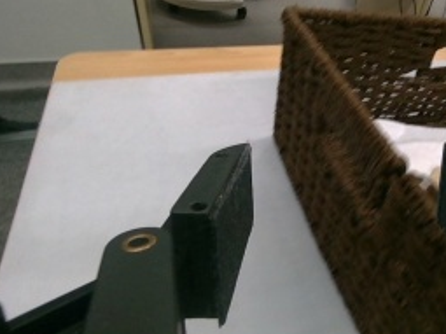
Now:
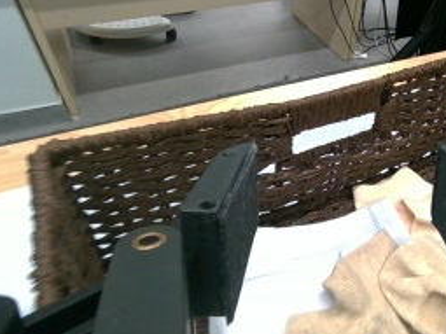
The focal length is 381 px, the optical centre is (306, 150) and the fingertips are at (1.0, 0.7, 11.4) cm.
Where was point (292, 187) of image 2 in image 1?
[424, 95]
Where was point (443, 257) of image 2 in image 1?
out of view
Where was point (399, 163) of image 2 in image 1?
out of view
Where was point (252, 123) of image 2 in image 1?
[415, 28]
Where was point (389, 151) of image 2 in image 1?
out of view
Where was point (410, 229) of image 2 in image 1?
out of view
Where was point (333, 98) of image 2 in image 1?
out of view
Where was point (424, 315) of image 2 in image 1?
out of view
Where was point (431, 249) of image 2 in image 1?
out of view
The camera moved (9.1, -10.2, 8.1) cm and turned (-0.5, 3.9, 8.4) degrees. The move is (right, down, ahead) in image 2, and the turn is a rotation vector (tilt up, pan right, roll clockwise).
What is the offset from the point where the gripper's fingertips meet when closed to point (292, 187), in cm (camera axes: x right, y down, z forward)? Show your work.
In image 1: (424, 95)
Lens distortion: small
Without the rotation = (424, 95) rotated by (0.5, -3.9, -8.4) degrees = (387, 78)
Shift in y = 78 − 187 = -109 px
Pixels from centre = 78 − 150 = -72 px
Depth = (focal length × move down − pixels from centre × move ahead) ÷ shift = (381 × (-10.2) − (-72) × 8.1) ÷ (-109) = (-3886.2 − (-583.2)) ÷ (-109) = -3303 ÷ (-109) = 30.3 cm
Right of the camera = (x − centre x) × depth ÷ focal length = (292 − 306) × 30.3 ÷ 381 = -1.1 cm
Down from the camera = (y − centre y) × depth ÷ focal length = (187 − 150) × 30.3 ÷ 381 = 2.9 cm
Offset = (right, down, depth) − fingertips = (-1.1, 2.9, 30.3) − (1.0, 0.7, 11.4) = (-2.1, 2.2, 18.9) cm
Is that point where the fingertips would close? no
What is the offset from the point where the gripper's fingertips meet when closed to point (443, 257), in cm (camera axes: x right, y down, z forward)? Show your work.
In image 1: out of view, so can't triangulate
Depth ≈ 24.8 cm
Right of the camera = (x − centre x) × depth ÷ focal length = (443 − 306) × 24.8 ÷ 381 = 8.9 cm
Down from the camera = (y − centre y) × depth ÷ focal length = (257 − 150) × 24.8 ÷ 381 = 7.0 cm
Offset = (right, down, depth) − fingertips = (8.9, 7.0, 24.8) − (1.0, 0.7, 11.4) = (7.9, 6.3, 13.4) cm
Is that point where the fingertips would close? no
